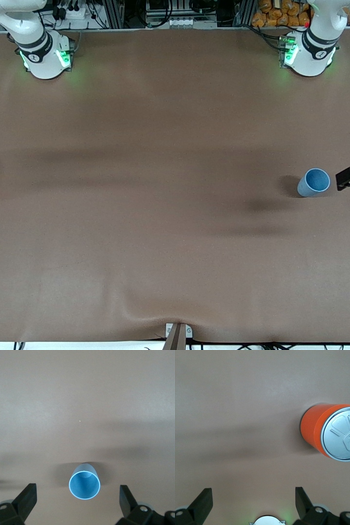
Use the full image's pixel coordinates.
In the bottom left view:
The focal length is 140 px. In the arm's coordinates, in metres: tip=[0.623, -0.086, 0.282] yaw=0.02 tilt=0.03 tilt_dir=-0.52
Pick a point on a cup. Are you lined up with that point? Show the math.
Cup: at (84, 486)
Going straight down, the gripper lands at: (81, 449)
Error right in the picture: about 0.007 m
Error up in the picture: about -0.106 m
Picture right, in the arm's axes = (cos(yaw), sin(yaw)) = (cos(0.02), sin(0.02)) = (1.000, 0.020)
Picture up, in the arm's axes = (-sin(yaw), cos(yaw)) = (-0.020, 1.000)
Move = error right * picture right + error up * picture up = 0.007 * (1.000, 0.020) + (-0.106) * (-0.020, 1.000) = (0.009, -0.106) m
Target = tip + move = (0.623, -0.086) + (0.009, -0.106) = (0.632, -0.192) m
Distance to move = sqrt(0.009^2 + (-0.106)^2) = 0.106 m
Lined up (within 0.02 m)? 0.106 >= 0.02, so no
